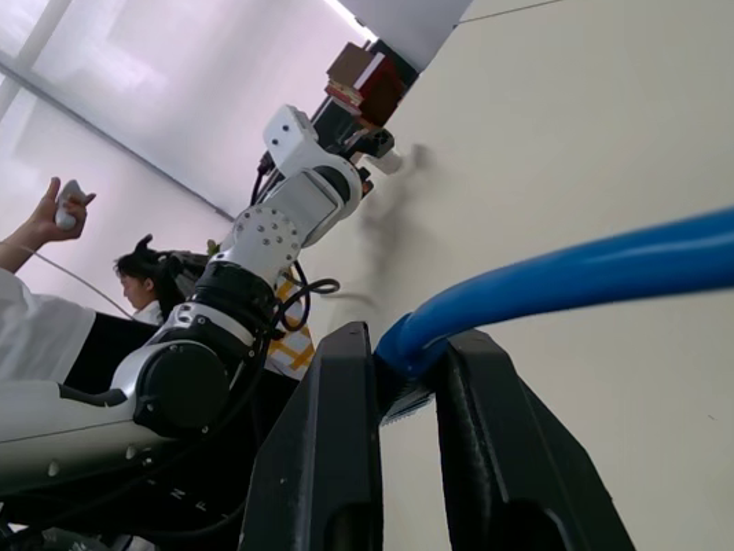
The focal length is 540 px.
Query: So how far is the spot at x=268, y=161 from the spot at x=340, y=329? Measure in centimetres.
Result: 46.3 cm
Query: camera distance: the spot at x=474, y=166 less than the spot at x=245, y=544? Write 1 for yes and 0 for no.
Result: 0
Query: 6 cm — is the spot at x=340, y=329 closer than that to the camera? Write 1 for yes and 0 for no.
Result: 0
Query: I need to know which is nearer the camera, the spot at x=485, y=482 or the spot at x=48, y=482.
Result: the spot at x=485, y=482
